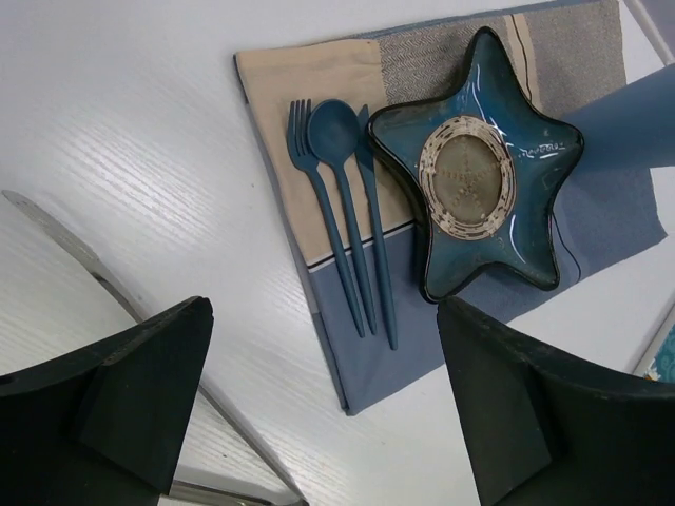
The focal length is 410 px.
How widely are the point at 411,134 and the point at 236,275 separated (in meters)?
0.17

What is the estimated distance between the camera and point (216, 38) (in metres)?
0.27

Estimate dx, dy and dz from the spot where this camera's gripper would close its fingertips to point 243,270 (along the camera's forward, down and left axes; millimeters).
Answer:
(130, -9, 60)

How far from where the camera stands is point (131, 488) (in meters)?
0.09

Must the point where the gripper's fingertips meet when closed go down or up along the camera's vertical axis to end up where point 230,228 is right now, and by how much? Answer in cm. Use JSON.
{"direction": "up", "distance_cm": 3.7}

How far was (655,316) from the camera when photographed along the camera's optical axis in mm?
477

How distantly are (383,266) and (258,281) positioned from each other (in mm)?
93

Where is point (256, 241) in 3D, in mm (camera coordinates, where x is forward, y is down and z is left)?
(283, -12, 57)

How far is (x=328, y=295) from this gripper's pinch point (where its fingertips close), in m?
0.15

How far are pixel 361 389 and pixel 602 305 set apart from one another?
0.30 meters

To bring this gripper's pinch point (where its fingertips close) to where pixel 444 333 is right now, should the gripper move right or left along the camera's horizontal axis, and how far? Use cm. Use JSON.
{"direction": "right", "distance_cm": 4.1}

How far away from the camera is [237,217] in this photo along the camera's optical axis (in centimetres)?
27.7

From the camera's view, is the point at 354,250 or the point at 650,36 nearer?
the point at 354,250

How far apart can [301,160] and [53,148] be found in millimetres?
147

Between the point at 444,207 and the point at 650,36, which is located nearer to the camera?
the point at 444,207

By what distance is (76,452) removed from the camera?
7.3 centimetres

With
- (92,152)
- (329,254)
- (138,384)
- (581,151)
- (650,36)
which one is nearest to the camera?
(138,384)

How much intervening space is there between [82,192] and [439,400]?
303 millimetres

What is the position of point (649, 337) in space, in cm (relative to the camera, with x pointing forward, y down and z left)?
(47.2, 9.1, -35.7)

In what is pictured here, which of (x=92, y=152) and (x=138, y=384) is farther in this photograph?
(x=92, y=152)

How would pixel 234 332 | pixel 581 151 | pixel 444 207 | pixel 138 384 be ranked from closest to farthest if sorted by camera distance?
pixel 138 384
pixel 234 332
pixel 444 207
pixel 581 151

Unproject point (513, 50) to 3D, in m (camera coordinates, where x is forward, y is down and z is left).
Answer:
(0.368, -0.188, -0.156)

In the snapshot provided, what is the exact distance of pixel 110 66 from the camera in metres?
0.24

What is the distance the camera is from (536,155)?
36.5cm

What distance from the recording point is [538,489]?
78 mm

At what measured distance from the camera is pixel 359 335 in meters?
0.31

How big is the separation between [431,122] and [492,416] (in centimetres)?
27.1
